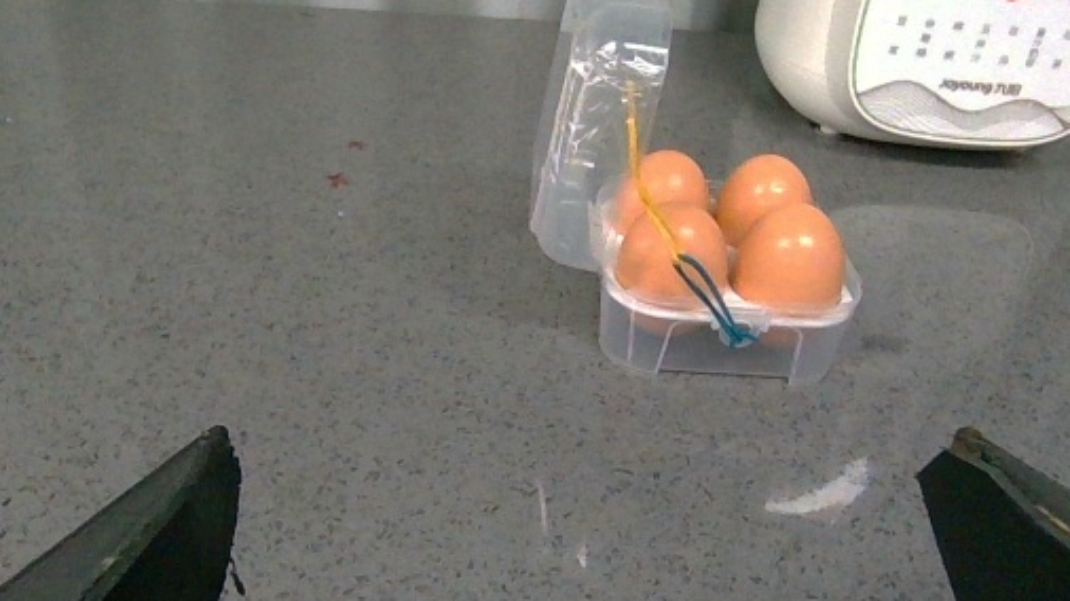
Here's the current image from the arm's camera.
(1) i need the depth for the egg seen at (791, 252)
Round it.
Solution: 31 centimetres
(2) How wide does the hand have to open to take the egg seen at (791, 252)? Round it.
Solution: 4 centimetres
